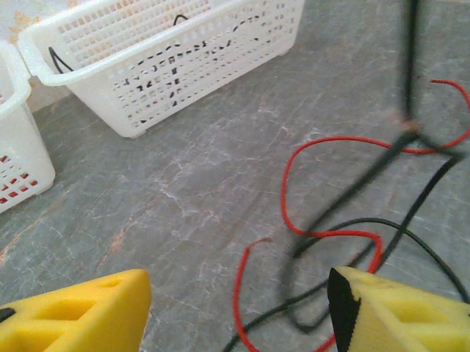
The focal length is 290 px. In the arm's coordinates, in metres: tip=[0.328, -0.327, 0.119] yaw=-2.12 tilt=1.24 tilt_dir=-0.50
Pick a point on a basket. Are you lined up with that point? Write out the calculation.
Basket: pixel (144, 58)
Going straight down, the gripper lands: below the picture
Gap right in the picture ≈ -0.087 m
Gap up in the picture ≈ 0.229 m
Picture right, in the arm's axes = (cos(yaw), sin(yaw)) = (cos(-2.12), sin(-2.12)) = (-0.522, -0.853)
Picture up, in the arm's axes = (-sin(yaw), cos(yaw)) = (0.853, -0.522)
Move = gap right × picture right + gap up × picture up = -0.087 × (-0.522, -0.853) + 0.229 × (0.853, -0.522) = (0.241, -0.045) m
Target = tip + move = (0.328, -0.327) + (0.241, -0.045) = (0.569, -0.372) m
Distance to move = √(0.241² + (-0.045)²) = 0.245 m
Lined up (within 0.02 m)? 0.245 ≥ 0.02, so no
